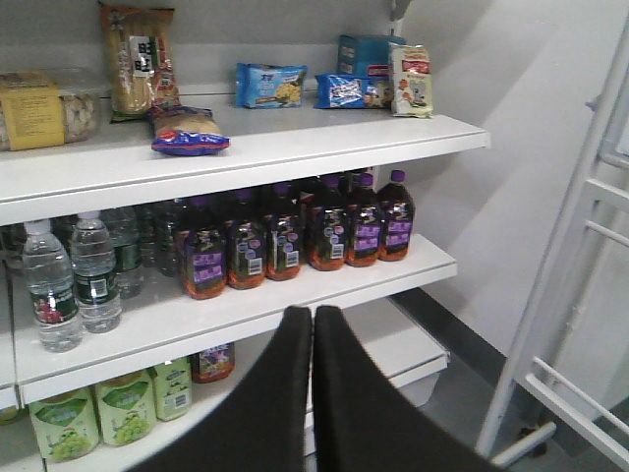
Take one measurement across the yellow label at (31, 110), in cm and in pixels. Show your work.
Actual span ≈ 11.4 cm
Edges: (27, 72), (36, 147)
Span in pixels = √((36 − 27)² + (147 − 72)²) = 76 px
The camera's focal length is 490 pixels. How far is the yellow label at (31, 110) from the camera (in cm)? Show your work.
Depth = focal length × actual span ÷ span in pixels = 490 × 11.4 ÷ 76 = 73.5 cm
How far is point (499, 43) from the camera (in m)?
1.16
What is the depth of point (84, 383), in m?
0.76
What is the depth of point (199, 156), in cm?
75.8
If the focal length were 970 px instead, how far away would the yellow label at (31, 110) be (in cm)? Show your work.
Depth = focal length × actual span ÷ span in pixels = 970 × 11.4 ÷ 76 = 145.5 cm
